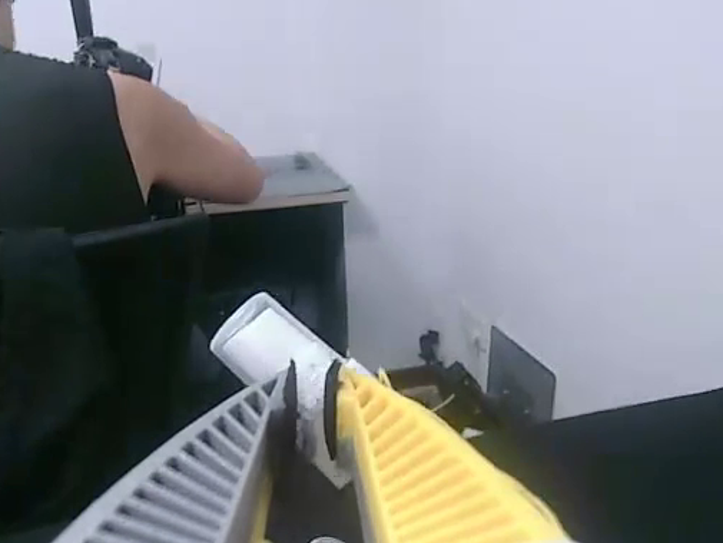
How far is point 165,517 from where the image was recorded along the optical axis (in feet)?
0.29

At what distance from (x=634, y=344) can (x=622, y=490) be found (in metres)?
0.60

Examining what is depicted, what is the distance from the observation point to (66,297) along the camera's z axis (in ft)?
2.09

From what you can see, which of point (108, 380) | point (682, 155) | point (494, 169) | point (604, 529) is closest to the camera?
point (604, 529)

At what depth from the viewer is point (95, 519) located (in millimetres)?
85

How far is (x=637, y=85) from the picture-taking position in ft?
3.23

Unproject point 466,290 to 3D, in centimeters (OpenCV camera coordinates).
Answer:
(26.8, 4.8, 166.3)

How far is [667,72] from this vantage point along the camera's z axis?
36.33 inches

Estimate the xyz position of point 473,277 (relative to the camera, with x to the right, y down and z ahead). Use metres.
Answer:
(0.278, 0.014, 1.615)

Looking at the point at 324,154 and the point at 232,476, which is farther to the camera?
the point at 324,154

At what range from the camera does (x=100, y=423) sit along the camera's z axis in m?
0.68

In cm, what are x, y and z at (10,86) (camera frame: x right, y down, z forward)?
(-40.6, -21.4, 75.5)

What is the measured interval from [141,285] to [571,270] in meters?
0.81

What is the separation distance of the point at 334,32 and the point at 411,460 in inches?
71.46

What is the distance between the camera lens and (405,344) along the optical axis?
202.9cm

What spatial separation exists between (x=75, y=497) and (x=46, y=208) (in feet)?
1.07

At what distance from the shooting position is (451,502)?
9.2 centimetres

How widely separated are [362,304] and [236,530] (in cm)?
208.7

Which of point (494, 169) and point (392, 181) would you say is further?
point (392, 181)

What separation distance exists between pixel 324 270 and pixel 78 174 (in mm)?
1059

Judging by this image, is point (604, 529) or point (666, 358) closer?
point (604, 529)

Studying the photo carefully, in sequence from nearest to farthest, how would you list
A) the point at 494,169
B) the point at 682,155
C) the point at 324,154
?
the point at 682,155 → the point at 494,169 → the point at 324,154

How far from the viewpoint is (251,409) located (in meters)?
0.12
